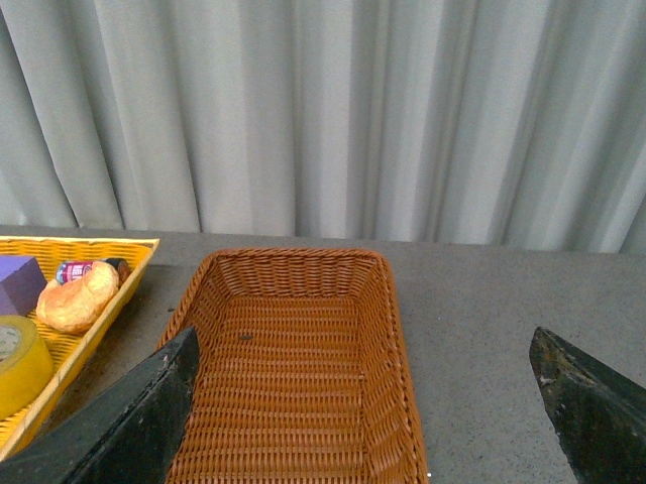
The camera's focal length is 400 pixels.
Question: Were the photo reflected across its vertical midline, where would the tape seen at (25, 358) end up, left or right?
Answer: right

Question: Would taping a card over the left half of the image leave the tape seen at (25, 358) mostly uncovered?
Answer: no

